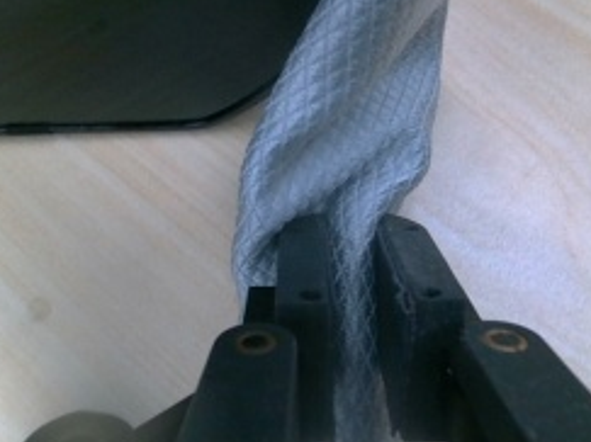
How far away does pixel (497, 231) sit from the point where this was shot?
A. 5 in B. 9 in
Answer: A
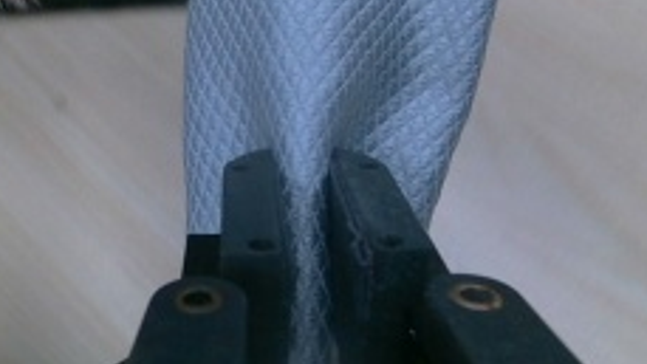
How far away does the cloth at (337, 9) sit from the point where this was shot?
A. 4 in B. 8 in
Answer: A
